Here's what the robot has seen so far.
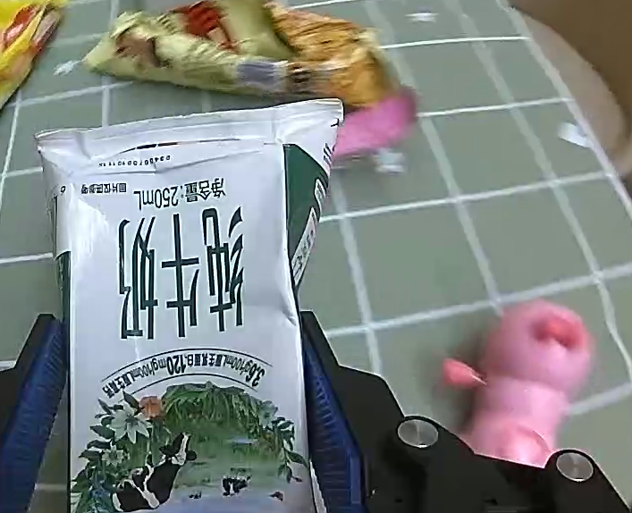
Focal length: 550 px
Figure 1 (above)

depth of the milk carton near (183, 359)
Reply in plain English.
The milk carton near (183, 359) is at a depth of 108 millimeters.

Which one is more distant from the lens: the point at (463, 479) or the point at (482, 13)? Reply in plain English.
Between the point at (482, 13) and the point at (463, 479), the one that lies farther from the camera is the point at (482, 13).

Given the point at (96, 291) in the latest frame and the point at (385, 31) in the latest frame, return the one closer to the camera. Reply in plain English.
The nearer to the camera, of the point at (96, 291) in the latest frame and the point at (385, 31) in the latest frame, is the point at (96, 291) in the latest frame.

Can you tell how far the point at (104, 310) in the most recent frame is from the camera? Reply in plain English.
The point at (104, 310) in the most recent frame lies at roughly 112 millimeters from the camera.

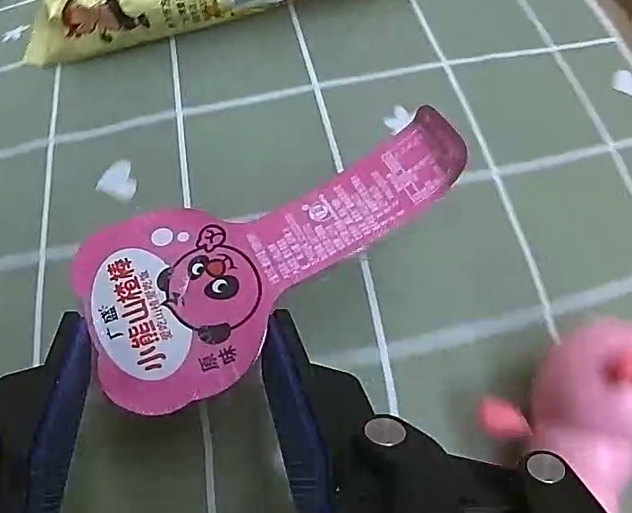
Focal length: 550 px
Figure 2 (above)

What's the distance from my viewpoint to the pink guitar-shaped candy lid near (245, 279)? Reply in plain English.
From the viewpoint of this photo, the pink guitar-shaped candy lid near (245, 279) is 114 millimeters away.

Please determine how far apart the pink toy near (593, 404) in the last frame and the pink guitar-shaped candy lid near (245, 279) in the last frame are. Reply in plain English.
The actual distance between the pink toy near (593, 404) in the last frame and the pink guitar-shaped candy lid near (245, 279) in the last frame is close to 85 millimeters.

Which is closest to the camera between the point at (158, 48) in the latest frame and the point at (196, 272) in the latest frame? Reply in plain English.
When the point at (158, 48) in the latest frame and the point at (196, 272) in the latest frame are compared by distance to the camera, the closer is the point at (196, 272) in the latest frame.

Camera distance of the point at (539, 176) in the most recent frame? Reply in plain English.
The camera sees the point at (539, 176) in the most recent frame at a depth of 171 millimeters.

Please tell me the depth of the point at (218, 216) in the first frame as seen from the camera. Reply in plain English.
The point at (218, 216) in the first frame appears at a camera distance of 120 millimeters.

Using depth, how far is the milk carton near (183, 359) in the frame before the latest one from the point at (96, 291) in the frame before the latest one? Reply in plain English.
The vector from the milk carton near (183, 359) in the frame before the latest one to the point at (96, 291) in the frame before the latest one has a length of 25 millimeters.

